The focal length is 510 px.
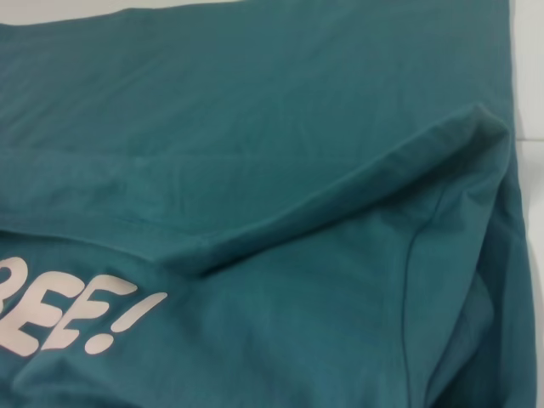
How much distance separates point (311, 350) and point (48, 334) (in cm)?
15.3

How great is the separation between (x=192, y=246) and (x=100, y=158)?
13.0cm

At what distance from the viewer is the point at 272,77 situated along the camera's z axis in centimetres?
40.6

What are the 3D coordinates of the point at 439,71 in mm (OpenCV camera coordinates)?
(114, -94, 363)

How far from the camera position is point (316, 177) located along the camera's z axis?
0.323 metres

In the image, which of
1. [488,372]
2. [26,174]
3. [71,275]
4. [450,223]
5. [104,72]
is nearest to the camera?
[488,372]

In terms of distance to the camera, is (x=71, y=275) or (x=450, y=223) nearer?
(x=450, y=223)

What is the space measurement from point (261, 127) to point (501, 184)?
0.536ft

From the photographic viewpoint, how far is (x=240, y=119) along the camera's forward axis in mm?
380

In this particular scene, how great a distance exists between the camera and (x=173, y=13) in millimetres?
518

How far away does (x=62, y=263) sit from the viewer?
0.324 m

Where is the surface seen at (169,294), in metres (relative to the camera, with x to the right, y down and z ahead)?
(-0.060, 0.049, 0.288)

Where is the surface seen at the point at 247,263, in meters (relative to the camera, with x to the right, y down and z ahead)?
(-0.016, 0.032, 0.289)

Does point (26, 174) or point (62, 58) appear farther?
point (62, 58)

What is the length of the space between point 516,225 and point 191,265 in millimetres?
178

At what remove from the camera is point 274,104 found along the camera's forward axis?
0.382m

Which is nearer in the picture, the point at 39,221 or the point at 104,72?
the point at 39,221

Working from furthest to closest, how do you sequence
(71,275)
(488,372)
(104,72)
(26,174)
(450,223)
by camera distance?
(104,72), (26,174), (71,275), (450,223), (488,372)

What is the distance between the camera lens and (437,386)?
21.5 centimetres

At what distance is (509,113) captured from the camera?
0.324m

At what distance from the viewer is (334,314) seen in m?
0.249

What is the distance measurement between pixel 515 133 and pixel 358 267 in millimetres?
133

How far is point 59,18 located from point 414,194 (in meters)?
0.472
